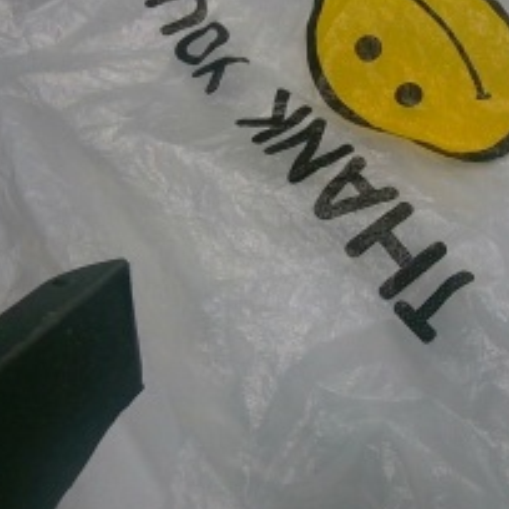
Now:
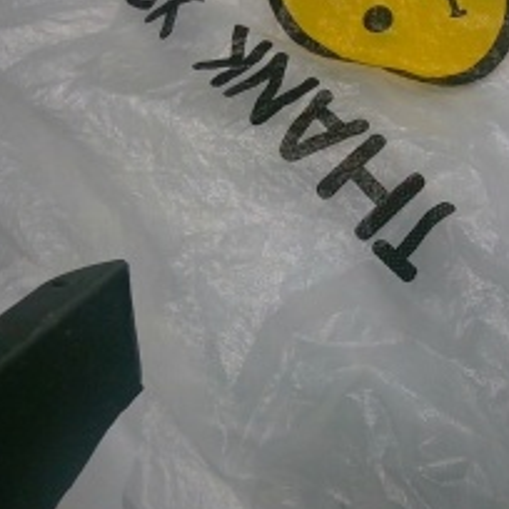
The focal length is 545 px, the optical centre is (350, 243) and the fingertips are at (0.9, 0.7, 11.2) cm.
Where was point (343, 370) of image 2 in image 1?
[362, 422]
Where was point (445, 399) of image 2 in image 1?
[459, 458]
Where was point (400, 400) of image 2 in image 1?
[416, 455]
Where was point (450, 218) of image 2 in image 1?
[469, 286]
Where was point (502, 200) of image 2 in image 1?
out of view
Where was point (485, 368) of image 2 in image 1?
[497, 430]
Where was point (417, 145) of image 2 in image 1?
[442, 216]
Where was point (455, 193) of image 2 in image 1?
[474, 263]
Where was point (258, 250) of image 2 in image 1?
[285, 300]
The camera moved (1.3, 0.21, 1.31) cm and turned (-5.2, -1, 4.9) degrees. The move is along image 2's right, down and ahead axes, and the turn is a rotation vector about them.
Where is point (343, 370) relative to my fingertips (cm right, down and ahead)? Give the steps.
In image 1: (362, 422)
Lens distortion: small
Corrected for the turn = (362, 422) rotated by (5.2, 1, -4.9) degrees = (384, 367)
Disparity in x = 384 - 343 = 41 px
Pixels from centre = 384 - 350 = 34 px
Depth = (focal length * move right - pixels from centre * move ahead) / disparity = (545 * 1.3 - 34 * 1.31) / 41 = (708.5 - 44.54) / 41 = 663.96 / 41 = 16.2 cm
Right of the camera = (x - centre x) * depth / focal length = (343 - 350) * 16.2 / 545 = -0.2 cm
Down from the camera = (y - centre y) * depth / focal length = (370 - 243) * 16.2 / 545 = 3.8 cm
From the fingertips = (right, down, depth) - fingertips = (-0.2, 3.8, 16.2) - (0.9, 0.7, 11.2) = (-1.1, 3.1, 5.0) cm
If I closed now, would that point be between the fingertips? no
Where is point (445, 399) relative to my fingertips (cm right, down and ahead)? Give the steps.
In image 1: (459, 458)
Lens distortion: small
Corrected for the turn = (459, 458) rotated by (5.2, 1, -4.9) degrees = (481, 393)
Disparity in x = 481 - 445 = 36 px
Pixels from centre = 481 - 350 = 131 px
Depth = (focal length * move right - pixels from centre * move ahead) / disparity = (545 * 1.3 - 131 * 1.31) / 36 = (708.5 - 171.61) / 36 = 536.89 / 36 = 14.9 cm
Right of the camera = (x - centre x) * depth / focal length = (445 - 350) * 14.9 / 545 = 2.6 cm
Down from the camera = (y - centre y) * depth / focal length = (399 - 243) * 14.9 / 545 = 4.3 cm
From the fingertips = (right, down, depth) - fingertips = (2.6, 4.3, 14.9) - (0.9, 0.7, 11.2) = (1.7, 3.6, 3.7) cm
If I closed now, would that point be between the fingertips? no
